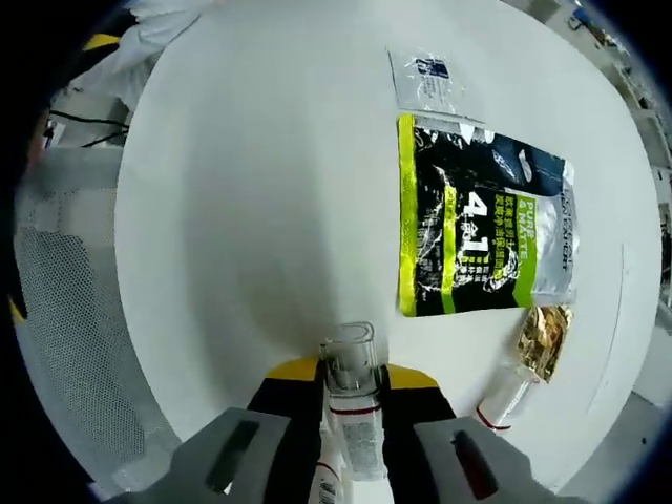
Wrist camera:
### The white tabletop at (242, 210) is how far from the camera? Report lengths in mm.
118 mm

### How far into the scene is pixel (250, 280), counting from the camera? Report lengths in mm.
121 mm

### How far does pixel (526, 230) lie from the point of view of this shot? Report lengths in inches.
4.3 in

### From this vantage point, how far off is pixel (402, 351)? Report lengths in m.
0.121 m

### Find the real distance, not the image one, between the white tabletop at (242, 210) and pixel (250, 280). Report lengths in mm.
42 mm

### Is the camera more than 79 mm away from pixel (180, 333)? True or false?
true

